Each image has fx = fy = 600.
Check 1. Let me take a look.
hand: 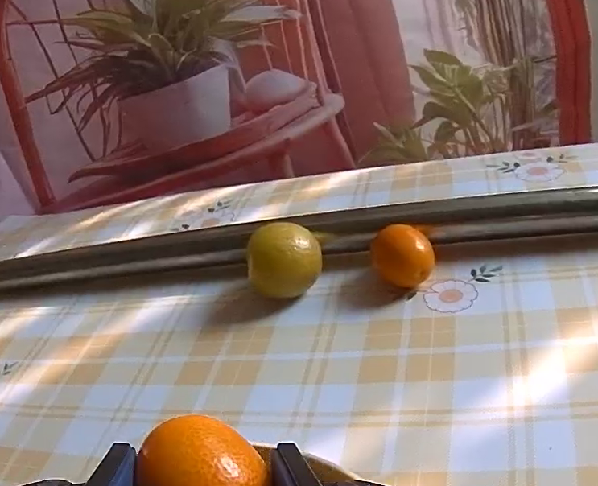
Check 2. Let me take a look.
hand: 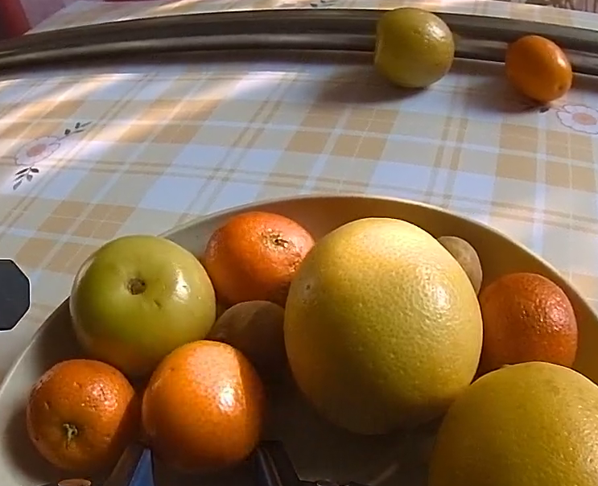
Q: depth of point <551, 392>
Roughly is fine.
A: 0.13 m
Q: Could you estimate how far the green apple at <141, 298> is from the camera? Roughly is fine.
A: 0.18 m
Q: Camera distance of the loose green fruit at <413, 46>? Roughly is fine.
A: 0.32 m
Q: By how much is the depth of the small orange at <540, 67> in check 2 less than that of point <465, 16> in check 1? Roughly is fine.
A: 0.54 m
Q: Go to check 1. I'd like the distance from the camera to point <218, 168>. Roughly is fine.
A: 0.79 m
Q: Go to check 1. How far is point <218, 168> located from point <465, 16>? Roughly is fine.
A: 0.44 m
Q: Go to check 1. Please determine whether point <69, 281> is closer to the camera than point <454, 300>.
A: no
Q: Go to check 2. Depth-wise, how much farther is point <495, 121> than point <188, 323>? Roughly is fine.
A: 0.13 m
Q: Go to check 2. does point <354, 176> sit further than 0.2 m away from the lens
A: yes
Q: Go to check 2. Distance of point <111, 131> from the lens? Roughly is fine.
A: 0.35 m
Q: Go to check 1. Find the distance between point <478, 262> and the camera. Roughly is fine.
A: 0.36 m
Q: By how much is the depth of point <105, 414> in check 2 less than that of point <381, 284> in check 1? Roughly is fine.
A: 0.20 m
